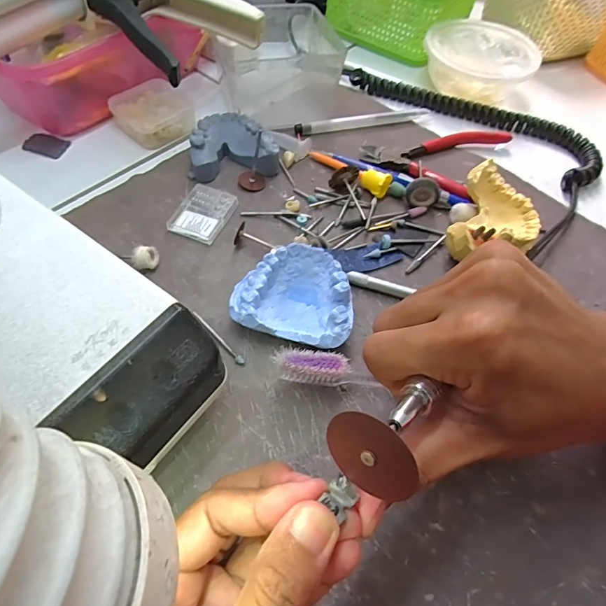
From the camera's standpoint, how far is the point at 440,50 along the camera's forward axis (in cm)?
38.5

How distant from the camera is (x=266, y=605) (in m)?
0.120

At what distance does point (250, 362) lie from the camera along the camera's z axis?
0.790 ft

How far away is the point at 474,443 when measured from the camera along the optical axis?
0.161 meters

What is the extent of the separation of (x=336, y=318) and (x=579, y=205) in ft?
0.825

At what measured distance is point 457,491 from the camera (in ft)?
0.695

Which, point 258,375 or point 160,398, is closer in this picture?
point 160,398

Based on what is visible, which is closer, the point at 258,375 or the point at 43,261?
the point at 43,261

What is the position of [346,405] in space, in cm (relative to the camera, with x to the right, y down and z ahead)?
(2.4, 5.6, 23.1)

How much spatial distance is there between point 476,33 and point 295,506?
0.460 metres

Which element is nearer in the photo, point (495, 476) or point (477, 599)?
point (477, 599)

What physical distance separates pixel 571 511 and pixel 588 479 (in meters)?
0.021

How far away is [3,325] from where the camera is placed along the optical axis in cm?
16.8

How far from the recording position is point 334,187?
320 mm

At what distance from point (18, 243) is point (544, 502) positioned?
28.4 cm

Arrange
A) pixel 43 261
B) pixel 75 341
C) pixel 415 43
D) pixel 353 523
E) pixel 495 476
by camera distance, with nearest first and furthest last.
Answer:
pixel 353 523, pixel 75 341, pixel 43 261, pixel 495 476, pixel 415 43

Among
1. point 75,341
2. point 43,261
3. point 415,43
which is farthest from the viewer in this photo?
point 415,43

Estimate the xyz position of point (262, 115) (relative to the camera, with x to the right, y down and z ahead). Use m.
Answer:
(-0.036, -0.166, 0.370)

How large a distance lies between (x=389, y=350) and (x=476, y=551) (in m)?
0.114

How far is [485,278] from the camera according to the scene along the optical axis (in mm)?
154

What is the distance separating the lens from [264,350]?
246mm

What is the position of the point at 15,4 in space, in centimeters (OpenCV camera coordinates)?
(-18.6, -19.3, 26.8)

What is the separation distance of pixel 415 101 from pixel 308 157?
0.445ft
